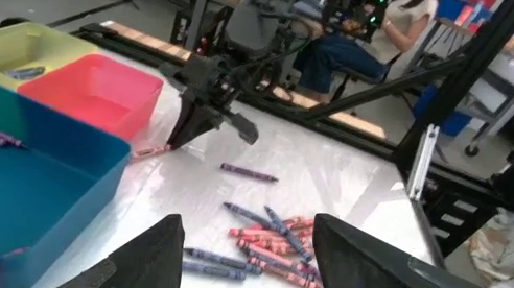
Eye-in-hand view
**Question:** If the dark blue crayon at (x=196, y=253) is tapped gently on its left side as the camera sees it, so it shifts a bit, are the grey crayon at (x=278, y=222) and the dark blue crayon at (x=196, y=253) closer together or further apart afterwards?
**Answer:** Closer together

**Question:** Slicing the image top to bottom at a point between the grey crayon at (x=278, y=222) and the dark blue crayon at (x=196, y=253), would the dark blue crayon at (x=196, y=253) be in the left or right half?
**Answer:** Left

